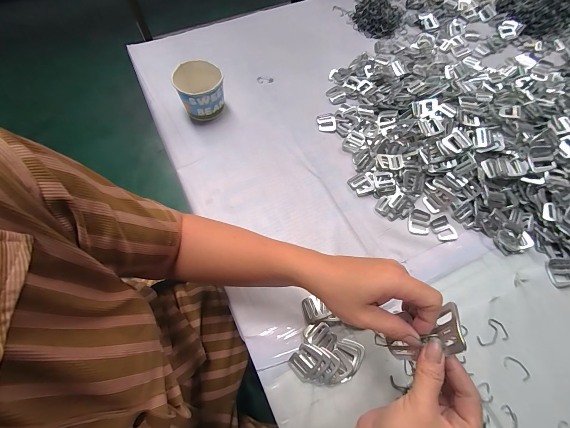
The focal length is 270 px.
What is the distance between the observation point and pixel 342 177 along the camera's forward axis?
509mm

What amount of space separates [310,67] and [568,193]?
54.9 cm

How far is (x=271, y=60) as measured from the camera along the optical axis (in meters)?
0.623

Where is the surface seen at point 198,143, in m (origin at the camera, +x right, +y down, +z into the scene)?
(-0.173, -0.141, 0.538)

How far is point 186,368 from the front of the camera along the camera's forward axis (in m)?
0.374

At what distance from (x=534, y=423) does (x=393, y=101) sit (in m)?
0.550

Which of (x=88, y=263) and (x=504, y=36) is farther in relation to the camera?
(x=504, y=36)

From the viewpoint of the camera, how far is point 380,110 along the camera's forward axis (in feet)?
1.830

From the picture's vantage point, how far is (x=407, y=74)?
0.585m

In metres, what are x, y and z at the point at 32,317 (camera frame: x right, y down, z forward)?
(-0.165, 0.067, 0.176)

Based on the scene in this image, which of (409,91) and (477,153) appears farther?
(409,91)

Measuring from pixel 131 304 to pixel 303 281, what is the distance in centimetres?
17.3

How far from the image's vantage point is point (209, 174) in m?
0.502

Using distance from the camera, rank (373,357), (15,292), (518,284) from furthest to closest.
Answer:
(518,284) → (373,357) → (15,292)

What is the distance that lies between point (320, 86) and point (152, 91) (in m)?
0.369

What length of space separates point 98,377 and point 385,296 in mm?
239

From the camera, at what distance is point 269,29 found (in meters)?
0.670

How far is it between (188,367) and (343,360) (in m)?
0.215

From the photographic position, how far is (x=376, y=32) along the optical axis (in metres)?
0.677

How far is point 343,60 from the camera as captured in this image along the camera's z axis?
630mm

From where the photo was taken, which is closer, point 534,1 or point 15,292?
point 15,292

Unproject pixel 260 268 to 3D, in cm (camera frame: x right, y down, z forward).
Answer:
(-2.7, 5.9, 29.0)

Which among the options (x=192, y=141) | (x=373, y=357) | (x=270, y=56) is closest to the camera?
(x=373, y=357)
